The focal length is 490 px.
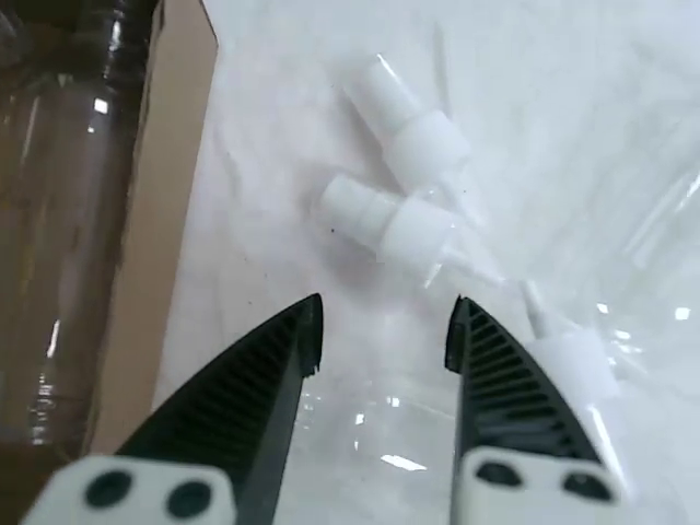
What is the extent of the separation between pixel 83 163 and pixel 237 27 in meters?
0.068

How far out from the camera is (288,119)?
0.169 meters

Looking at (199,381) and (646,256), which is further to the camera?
(646,256)

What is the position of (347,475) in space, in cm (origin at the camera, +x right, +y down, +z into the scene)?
(-0.4, 6.8, 15.9)

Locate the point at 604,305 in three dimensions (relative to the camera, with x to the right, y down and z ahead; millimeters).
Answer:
(82, 14, 165)

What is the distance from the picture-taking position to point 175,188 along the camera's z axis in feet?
0.492

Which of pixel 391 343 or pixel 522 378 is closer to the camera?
pixel 522 378

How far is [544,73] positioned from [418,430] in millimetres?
127

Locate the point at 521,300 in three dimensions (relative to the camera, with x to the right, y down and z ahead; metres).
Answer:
(0.054, 0.013, 0.166)

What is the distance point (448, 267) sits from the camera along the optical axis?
0.165m

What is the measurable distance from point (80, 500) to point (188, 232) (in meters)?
0.104

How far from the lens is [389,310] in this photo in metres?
0.162

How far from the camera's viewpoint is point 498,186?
0.547 ft

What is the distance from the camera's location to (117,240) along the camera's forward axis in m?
0.162

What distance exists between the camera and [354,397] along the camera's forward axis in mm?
160

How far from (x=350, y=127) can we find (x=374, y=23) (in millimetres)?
36

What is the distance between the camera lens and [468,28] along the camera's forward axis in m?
0.168

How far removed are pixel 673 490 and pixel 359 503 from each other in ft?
0.344

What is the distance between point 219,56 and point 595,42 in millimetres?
129

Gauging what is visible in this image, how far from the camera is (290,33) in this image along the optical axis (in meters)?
0.167
